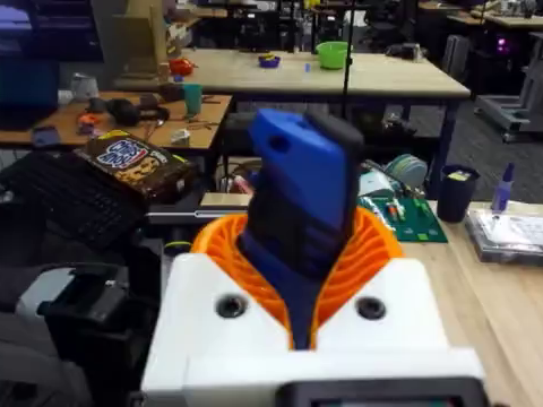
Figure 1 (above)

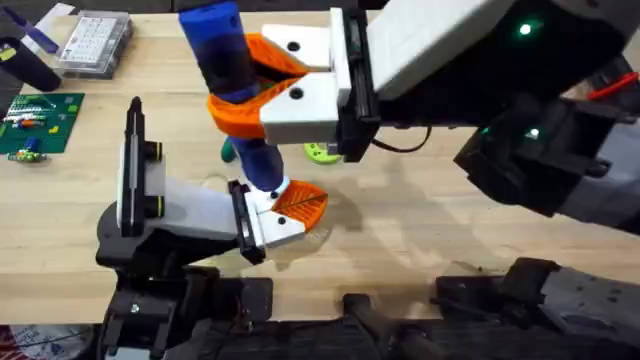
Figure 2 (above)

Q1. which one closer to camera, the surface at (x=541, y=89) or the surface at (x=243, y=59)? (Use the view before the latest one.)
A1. The surface at (x=243, y=59)

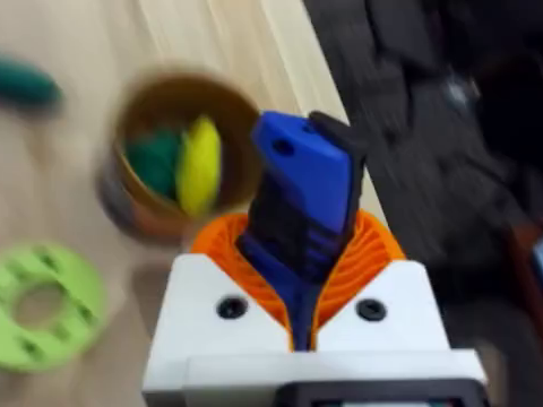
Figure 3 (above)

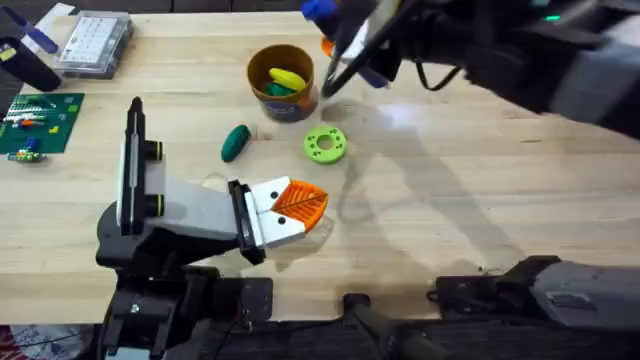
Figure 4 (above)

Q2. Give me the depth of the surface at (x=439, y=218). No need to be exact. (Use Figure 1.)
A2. 834 millimeters

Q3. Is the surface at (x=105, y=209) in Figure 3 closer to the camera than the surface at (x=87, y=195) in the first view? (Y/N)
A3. Y

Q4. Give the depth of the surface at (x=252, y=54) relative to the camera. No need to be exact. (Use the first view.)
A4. 2554 millimeters

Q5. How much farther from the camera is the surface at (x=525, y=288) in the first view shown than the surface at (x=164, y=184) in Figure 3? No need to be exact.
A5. 316 millimeters

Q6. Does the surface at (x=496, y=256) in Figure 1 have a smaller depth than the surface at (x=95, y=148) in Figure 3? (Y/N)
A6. N

